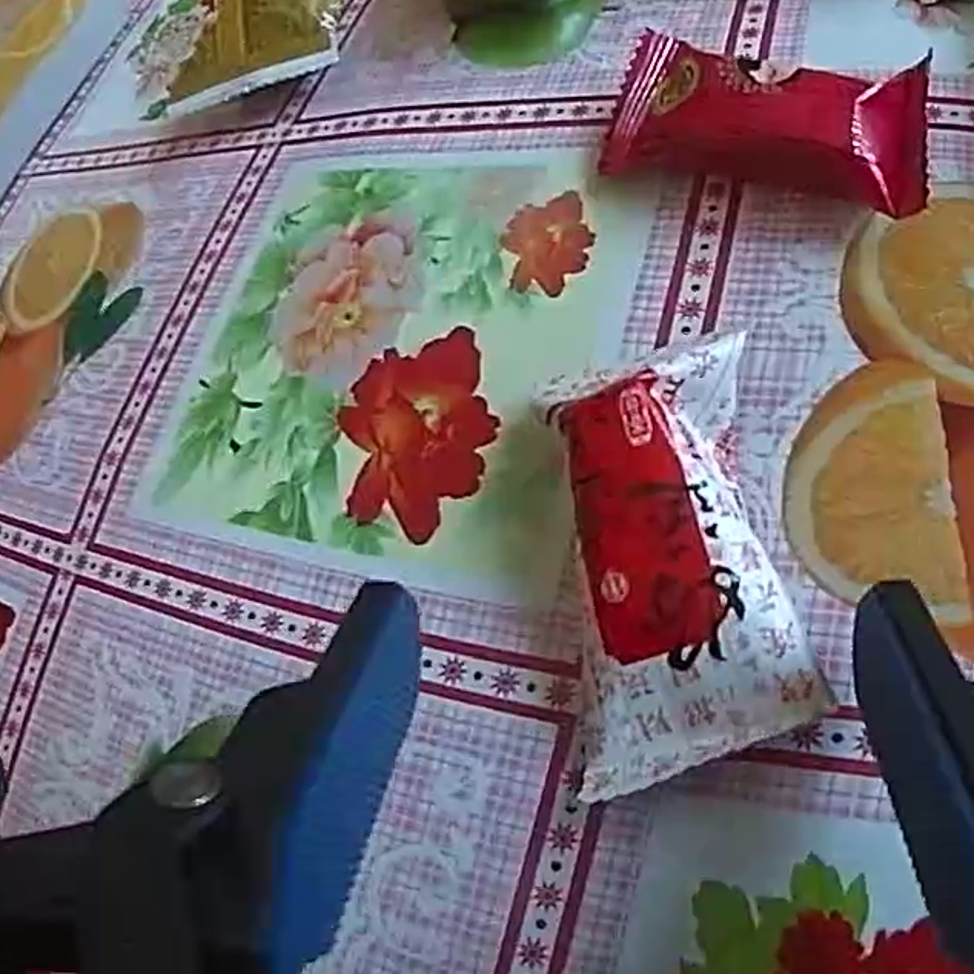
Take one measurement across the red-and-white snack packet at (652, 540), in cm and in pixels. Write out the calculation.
Physical size ≈ 5.8 cm
Opposite edges: (609, 372), (709, 759)
Size in pixels = √((709 - 609)² + (759 - 372)²) = 400 px
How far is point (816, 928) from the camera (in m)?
0.110
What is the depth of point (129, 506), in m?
0.180
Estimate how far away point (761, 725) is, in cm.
11.8
